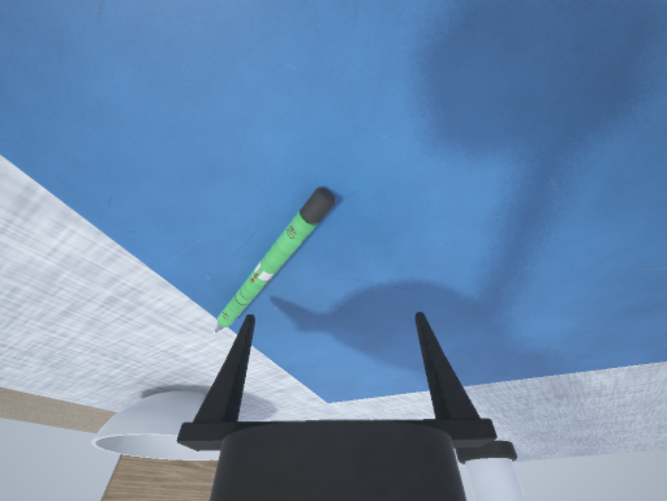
the bowl near x=154, y=420 camera range (mm) = 205
Euclidean distance the bowl near x=154, y=420 to the pen near x=279, y=253 (mm) = 194
nearer of point x=7, y=200 and point x=283, y=64 = point x=283, y=64
distance camera to the pen near x=279, y=253 (mm) = 110
